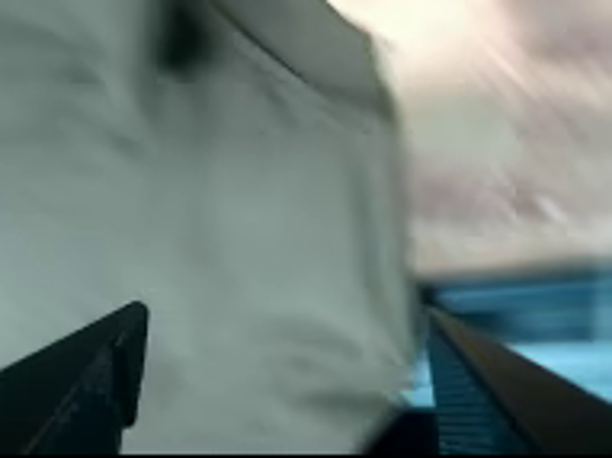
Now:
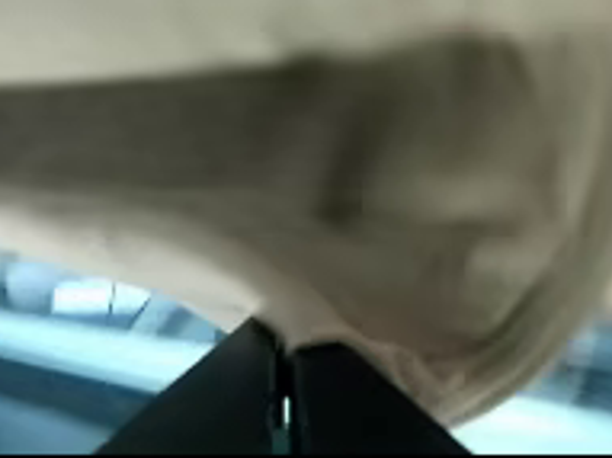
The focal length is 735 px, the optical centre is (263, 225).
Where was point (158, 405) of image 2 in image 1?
on the gripper
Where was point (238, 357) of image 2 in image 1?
on the gripper
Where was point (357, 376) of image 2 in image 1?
on the gripper
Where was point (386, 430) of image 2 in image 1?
on the gripper
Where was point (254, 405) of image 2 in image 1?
on the gripper
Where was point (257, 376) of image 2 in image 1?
on the gripper
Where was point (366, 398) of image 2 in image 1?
on the gripper
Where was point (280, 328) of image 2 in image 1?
on the gripper
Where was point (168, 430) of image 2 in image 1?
on the gripper
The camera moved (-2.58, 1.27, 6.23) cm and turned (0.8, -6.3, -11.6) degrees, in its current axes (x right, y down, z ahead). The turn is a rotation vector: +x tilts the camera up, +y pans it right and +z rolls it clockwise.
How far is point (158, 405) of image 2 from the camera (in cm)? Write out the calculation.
Same point in image 1: it moves with the camera, so can't triangulate
Depth by eye ≈ 11.2 cm
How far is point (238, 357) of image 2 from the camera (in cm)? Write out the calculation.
Same point in image 1: it moves with the camera, so can't triangulate
Depth by eye ≈ 13.3 cm
